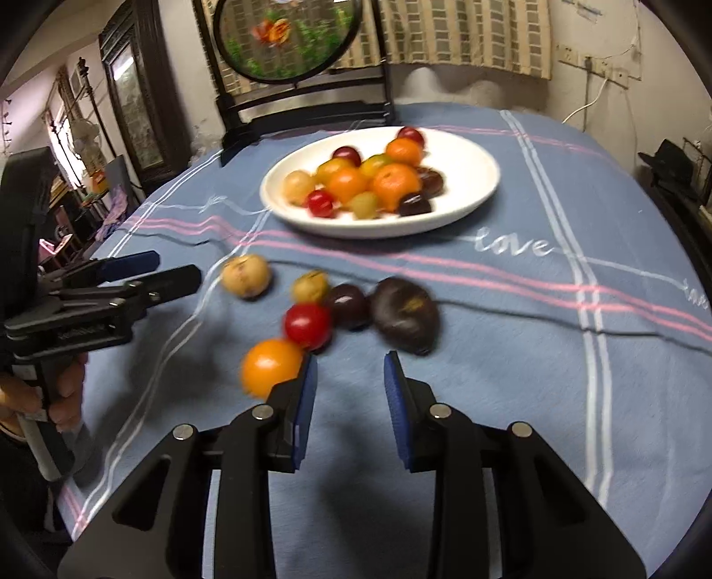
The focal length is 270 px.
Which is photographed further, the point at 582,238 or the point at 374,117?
the point at 374,117

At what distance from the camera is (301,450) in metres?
0.071

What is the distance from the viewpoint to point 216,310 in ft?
0.680

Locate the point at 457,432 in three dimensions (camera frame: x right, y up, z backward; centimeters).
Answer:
(2.9, -3.9, -6.4)

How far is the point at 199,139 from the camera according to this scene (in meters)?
1.252

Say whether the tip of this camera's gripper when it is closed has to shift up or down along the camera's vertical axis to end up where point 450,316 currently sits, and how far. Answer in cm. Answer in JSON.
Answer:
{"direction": "up", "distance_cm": 2.0}

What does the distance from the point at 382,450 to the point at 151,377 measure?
0.185m

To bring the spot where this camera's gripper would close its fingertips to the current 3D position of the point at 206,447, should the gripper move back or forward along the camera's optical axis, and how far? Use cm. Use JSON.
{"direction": "back", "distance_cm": 6.7}

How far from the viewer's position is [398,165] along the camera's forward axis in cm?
22.5

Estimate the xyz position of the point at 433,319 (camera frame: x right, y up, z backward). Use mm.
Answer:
(46, -16, -149)

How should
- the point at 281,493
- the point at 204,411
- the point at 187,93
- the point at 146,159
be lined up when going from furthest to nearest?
the point at 146,159
the point at 187,93
the point at 204,411
the point at 281,493

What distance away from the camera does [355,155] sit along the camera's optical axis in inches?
11.10

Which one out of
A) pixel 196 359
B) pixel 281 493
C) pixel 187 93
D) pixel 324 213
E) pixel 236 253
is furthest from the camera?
pixel 187 93

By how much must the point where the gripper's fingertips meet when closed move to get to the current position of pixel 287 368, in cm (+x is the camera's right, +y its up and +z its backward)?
(-3.6, -0.6, -1.2)

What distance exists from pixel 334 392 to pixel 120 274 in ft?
0.633

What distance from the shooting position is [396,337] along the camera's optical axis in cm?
14.7

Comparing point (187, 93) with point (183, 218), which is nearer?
point (183, 218)

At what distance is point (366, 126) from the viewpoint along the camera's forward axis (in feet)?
1.501

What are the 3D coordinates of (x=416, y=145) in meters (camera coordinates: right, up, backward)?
(0.071, 0.161, -0.269)

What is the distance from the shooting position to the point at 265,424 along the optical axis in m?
0.070

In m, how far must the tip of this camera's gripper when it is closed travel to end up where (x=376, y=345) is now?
0.040

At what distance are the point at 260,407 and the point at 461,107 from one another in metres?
0.629

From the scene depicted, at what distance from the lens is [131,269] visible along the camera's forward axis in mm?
172

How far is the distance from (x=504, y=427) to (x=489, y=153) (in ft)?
1.090

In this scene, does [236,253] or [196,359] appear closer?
[196,359]

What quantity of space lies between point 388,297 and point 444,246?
0.274 ft

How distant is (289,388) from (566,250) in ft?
0.746
